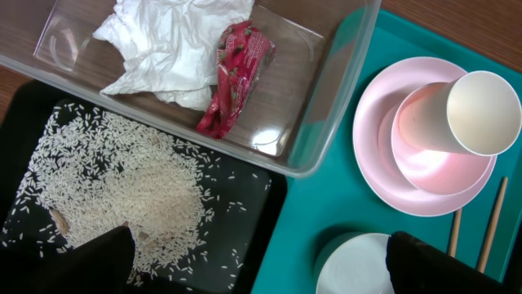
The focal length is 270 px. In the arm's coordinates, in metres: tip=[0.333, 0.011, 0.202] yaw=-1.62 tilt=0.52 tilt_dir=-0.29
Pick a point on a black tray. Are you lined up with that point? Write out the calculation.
Black tray: at (240, 231)
Where the gripper would land: (235, 185)
Offset right in the image: about 0.007 m
Offset up in the image: about -0.052 m
Image right, in the arm's axes = (cos(yaw), sin(yaw)) = (cos(-1.62), sin(-1.62)) = (-0.049, -0.999)
Image up, in the arm's axes = (-sin(yaw), cos(yaw)) = (0.999, -0.049)
Move = offset right * image right + offset up * image up = 0.007 * (-0.049, -0.999) + (-0.052) * (0.999, -0.049) = (-0.052, -0.004) m
Target = tip + move = (0.333, 0.011) + (-0.052, -0.004) = (0.281, 0.007) m
Length of the move = sqrt((-0.052)^2 + (-0.004)^2) = 0.052 m
Lined up (within 0.02 m)? 0.052 >= 0.02, so no
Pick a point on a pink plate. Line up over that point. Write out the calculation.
Pink plate: at (418, 72)
Where the gripper would land: (235, 185)
Offset right in the image: about 0.220 m
Offset up in the image: about 0.140 m
Image right, in the arm's axes = (cos(yaw), sin(yaw)) = (cos(-1.62), sin(-1.62)) = (-0.049, -0.999)
Image up, in the arm's axes = (-sin(yaw), cos(yaw)) = (0.999, -0.049)
Move = offset right * image right + offset up * image up = 0.220 * (-0.049, -0.999) + 0.140 * (0.999, -0.049) = (0.129, -0.227) m
Target = tip + move = (0.333, 0.011) + (0.129, -0.227) = (0.462, -0.216) m
Length of the move = sqrt(0.129^2 + (-0.227)^2) = 0.261 m
Lined up already (within 0.02 m)? 0.261 >= 0.02, so no
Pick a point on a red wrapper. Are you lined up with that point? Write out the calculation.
Red wrapper: at (245, 48)
Where the gripper would land: (235, 185)
Offset right in the image: about 0.005 m
Offset up in the image: about 0.138 m
Image right, in the arm's axes = (cos(yaw), sin(yaw)) = (cos(-1.62), sin(-1.62)) = (-0.049, -0.999)
Image up, in the arm's axes = (-sin(yaw), cos(yaw)) = (0.999, -0.049)
Move = offset right * image right + offset up * image up = 0.005 * (-0.049, -0.999) + 0.138 * (0.999, -0.049) = (0.138, -0.012) m
Target = tip + move = (0.333, 0.011) + (0.138, -0.012) = (0.471, -0.001) m
Length of the move = sqrt(0.138^2 + (-0.012)^2) = 0.139 m
Lined up (within 0.02 m)? 0.139 >= 0.02, so no
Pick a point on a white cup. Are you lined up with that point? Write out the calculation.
White cup: at (462, 119)
Where the gripper would land: (235, 185)
Offset right in the image: about 0.223 m
Offset up in the image: about 0.072 m
Image right, in the arm's axes = (cos(yaw), sin(yaw)) = (cos(-1.62), sin(-1.62)) = (-0.049, -0.999)
Image up, in the arm's axes = (-sin(yaw), cos(yaw)) = (0.999, -0.049)
Move = offset right * image right + offset up * image up = 0.223 * (-0.049, -0.999) + 0.072 * (0.999, -0.049) = (0.061, -0.226) m
Target = tip + move = (0.333, 0.011) + (0.061, -0.226) = (0.394, -0.215) m
Length of the move = sqrt(0.061^2 + (-0.226)^2) = 0.234 m
Lined up (within 0.02 m)? 0.234 >= 0.02, so no
